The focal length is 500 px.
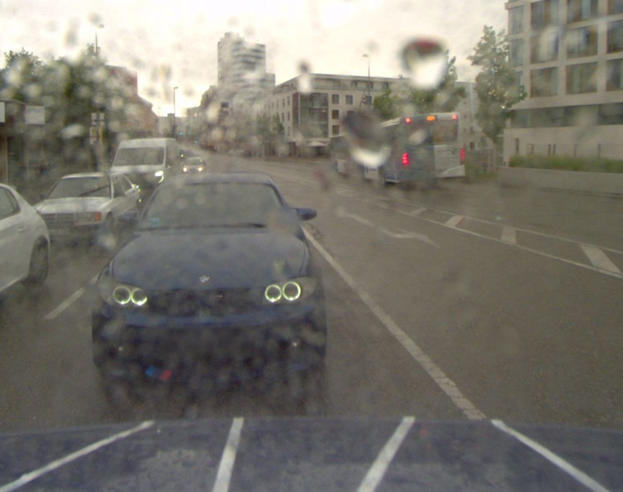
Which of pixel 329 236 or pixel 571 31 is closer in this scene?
pixel 329 236

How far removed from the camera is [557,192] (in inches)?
773

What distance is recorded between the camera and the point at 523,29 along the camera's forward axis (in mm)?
50406

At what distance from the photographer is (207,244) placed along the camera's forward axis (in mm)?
4392

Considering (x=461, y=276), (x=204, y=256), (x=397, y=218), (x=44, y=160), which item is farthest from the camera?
(x=44, y=160)

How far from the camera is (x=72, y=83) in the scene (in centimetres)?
3961

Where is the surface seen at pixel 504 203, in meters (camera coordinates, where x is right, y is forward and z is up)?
(5.80, 16.75, 1.44)

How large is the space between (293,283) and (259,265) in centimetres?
32

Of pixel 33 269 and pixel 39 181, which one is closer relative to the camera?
pixel 33 269

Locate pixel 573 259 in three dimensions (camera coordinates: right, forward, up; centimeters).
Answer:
(390, 852, -14)

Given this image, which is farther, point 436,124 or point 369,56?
point 369,56

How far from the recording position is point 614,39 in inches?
1793

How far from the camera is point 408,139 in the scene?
66.0 ft

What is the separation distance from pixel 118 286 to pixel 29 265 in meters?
2.94

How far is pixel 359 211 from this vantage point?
15.1 m

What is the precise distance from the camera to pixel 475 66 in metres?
24.8

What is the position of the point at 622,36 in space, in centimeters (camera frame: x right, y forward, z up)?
(2836, 4908, 1966)

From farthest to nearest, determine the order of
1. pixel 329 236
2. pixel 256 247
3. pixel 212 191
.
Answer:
pixel 329 236 > pixel 212 191 > pixel 256 247

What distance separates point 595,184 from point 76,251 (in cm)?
1735

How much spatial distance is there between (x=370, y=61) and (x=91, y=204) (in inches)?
1484

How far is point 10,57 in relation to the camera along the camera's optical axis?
130 ft

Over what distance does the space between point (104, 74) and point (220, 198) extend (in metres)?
44.6

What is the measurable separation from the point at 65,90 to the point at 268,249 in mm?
43203
